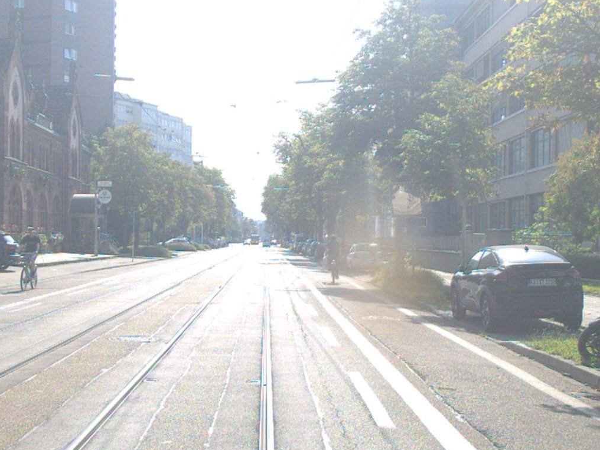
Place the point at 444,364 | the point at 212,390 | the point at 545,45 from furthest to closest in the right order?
the point at 545,45
the point at 444,364
the point at 212,390

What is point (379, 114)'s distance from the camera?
35.0 metres

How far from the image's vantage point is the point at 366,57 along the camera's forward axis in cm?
3532

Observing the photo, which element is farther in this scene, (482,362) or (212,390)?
(482,362)

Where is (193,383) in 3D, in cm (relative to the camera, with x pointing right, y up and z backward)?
(-111, -159, -997)

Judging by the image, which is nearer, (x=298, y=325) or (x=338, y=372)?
(x=338, y=372)

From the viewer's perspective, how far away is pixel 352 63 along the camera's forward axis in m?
35.2

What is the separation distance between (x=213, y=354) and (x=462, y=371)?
333 centimetres

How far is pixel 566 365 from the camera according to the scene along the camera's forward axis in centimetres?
1272

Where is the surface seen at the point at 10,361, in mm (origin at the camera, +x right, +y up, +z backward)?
(-3580, -1609, -11668)

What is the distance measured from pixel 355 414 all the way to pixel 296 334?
7.32 m

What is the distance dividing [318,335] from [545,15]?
5.80 meters

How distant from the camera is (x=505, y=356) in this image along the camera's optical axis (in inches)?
539

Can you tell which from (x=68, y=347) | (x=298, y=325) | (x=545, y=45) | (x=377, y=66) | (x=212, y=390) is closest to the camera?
(x=212, y=390)

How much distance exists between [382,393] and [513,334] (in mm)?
7970

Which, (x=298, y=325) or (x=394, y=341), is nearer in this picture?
(x=394, y=341)

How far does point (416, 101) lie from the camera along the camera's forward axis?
3479cm

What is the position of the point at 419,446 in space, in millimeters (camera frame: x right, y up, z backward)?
(906, -1597, -7235)

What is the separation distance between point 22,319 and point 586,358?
10470mm

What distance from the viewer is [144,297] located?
2442cm

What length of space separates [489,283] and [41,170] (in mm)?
49542

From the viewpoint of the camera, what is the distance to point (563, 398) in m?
10.00

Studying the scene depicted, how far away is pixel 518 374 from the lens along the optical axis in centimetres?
1183
